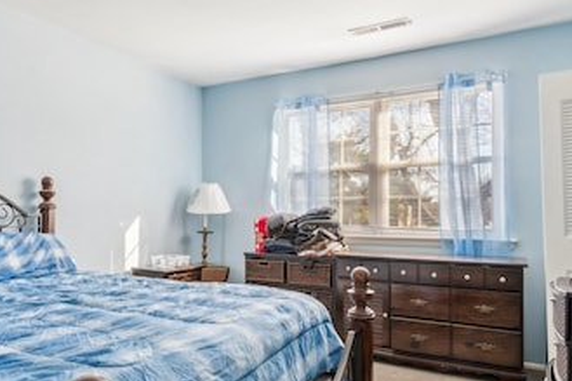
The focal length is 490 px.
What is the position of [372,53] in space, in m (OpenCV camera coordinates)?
(0.69, -1.14, 4.44)

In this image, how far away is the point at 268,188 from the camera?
488 centimetres

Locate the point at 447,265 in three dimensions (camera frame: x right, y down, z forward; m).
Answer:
(1.13, 0.55, 3.72)

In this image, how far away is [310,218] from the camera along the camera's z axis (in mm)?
4215

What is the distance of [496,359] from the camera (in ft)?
11.7

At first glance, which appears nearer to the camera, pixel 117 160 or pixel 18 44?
pixel 18 44

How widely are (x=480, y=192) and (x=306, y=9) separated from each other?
1923mm

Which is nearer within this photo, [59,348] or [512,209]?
[59,348]

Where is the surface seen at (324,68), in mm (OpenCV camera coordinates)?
(313, -1106, 4786)

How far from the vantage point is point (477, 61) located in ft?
13.8

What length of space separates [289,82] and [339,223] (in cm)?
146

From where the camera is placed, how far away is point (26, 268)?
2.73 meters

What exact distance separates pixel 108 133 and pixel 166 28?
97 cm

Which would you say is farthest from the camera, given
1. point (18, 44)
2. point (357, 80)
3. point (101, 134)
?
point (357, 80)

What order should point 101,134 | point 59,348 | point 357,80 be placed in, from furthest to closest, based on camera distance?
point 357,80 → point 101,134 → point 59,348

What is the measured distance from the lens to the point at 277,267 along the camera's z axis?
4.12 m

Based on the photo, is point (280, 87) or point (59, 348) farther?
point (280, 87)

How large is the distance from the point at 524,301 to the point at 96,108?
356 centimetres

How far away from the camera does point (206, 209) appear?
461 cm

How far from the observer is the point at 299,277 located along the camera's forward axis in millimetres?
4026

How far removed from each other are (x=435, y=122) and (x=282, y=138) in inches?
53.3

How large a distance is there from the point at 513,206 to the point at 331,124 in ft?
5.44

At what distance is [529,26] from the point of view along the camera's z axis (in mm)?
4041
